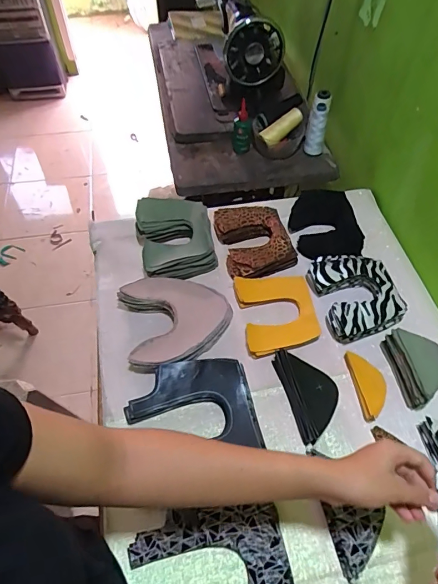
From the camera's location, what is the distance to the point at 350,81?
1.013 metres

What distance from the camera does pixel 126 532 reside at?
51.3 centimetres

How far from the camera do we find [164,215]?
2.610 feet

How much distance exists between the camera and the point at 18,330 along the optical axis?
1.551m

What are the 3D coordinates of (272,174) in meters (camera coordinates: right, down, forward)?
(0.128, -0.279, 0.990)

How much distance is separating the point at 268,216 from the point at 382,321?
31.2 cm

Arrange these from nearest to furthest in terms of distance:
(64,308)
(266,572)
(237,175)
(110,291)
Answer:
(266,572), (110,291), (237,175), (64,308)

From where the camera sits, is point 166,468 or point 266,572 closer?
point 166,468

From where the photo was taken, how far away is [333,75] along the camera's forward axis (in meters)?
1.109

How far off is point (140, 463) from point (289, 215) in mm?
648

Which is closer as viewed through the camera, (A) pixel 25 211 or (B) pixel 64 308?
(B) pixel 64 308

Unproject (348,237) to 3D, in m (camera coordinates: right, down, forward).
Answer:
(0.259, -0.108, 0.818)

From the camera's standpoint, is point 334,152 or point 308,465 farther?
point 334,152

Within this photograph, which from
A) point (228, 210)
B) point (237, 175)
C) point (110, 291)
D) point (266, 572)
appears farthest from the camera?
point (237, 175)

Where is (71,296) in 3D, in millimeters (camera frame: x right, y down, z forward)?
(-623, 23, 1727)

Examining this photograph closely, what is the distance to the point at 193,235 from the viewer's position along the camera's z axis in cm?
78.5

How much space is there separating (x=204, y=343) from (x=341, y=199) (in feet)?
1.439

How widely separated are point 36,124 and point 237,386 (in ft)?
8.059

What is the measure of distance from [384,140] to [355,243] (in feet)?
0.882

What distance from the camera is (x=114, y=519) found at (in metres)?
0.522

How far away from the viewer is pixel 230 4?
107.2 cm

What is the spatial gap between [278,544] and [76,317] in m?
1.337

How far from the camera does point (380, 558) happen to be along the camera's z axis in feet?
1.597
